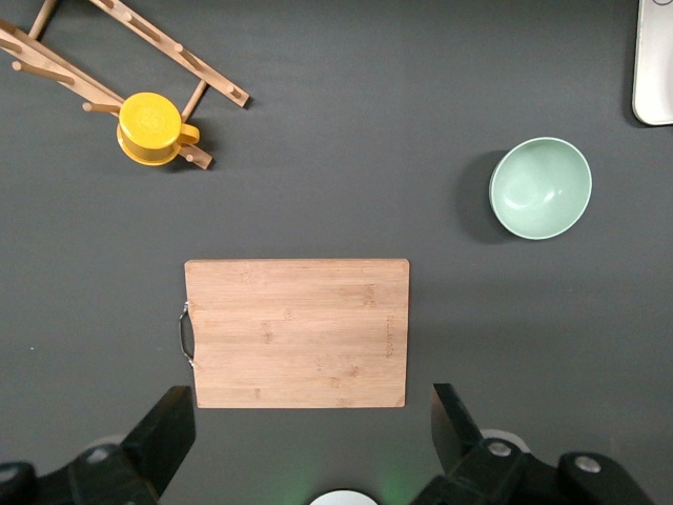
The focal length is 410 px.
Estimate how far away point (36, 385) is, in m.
0.65
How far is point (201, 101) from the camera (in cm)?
56.8
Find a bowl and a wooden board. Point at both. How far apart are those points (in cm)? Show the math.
Bowl: at (541, 181), depth ~ 58.1 cm
Wooden board: at (292, 334), depth ~ 62.3 cm
Offset in the image plane ~ 42.5 cm
Depth offset = 62.3 - 58.1 = 4.2 cm
Total distance = sqrt(offset in the image plane**2 + depth offset**2) = sqrt(42.5**2 + 4.2**2) = 42.7 cm
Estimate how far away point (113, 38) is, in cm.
55.1
